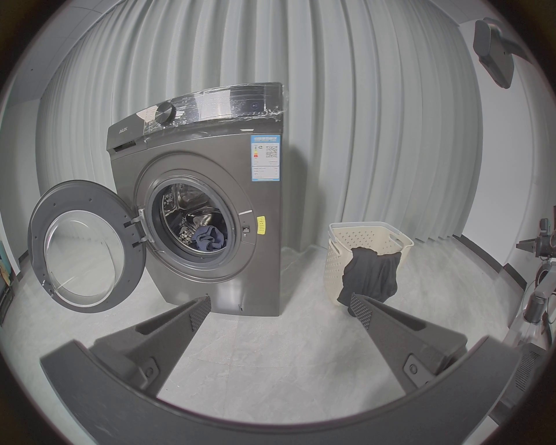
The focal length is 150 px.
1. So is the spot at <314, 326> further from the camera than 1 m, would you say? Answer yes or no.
No.
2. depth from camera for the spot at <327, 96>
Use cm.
71.6 cm.
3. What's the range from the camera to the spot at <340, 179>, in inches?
34.2 in.
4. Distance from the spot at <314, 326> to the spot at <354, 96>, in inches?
48.3 in.
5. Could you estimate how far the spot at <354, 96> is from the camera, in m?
0.656 m.
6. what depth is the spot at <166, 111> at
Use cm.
26.5 cm.
